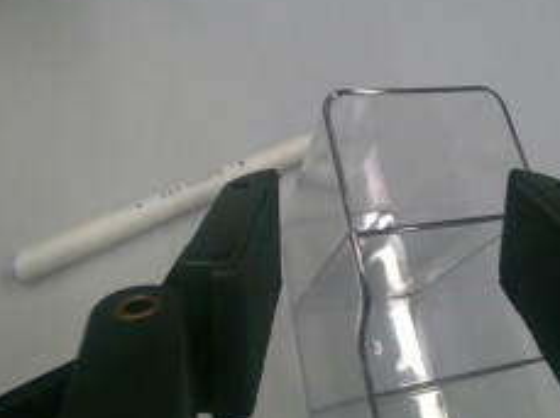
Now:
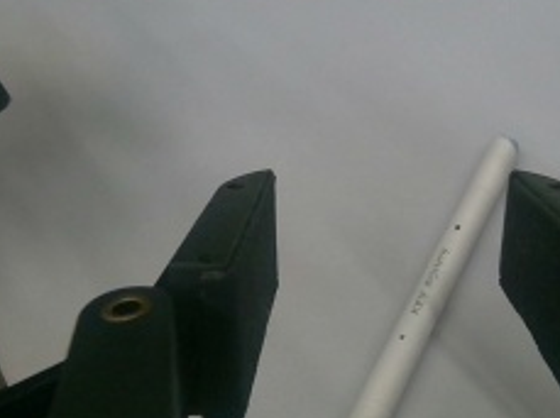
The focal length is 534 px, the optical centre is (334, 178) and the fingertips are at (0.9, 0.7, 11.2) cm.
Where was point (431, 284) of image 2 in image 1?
[190, 187]
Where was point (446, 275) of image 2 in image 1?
[208, 188]
